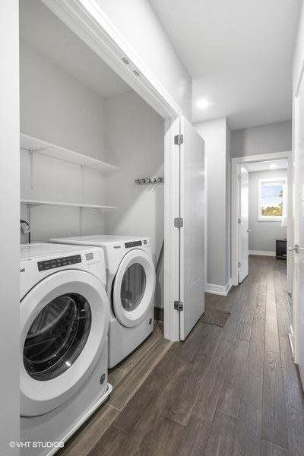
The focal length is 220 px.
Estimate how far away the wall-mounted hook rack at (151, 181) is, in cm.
247.5
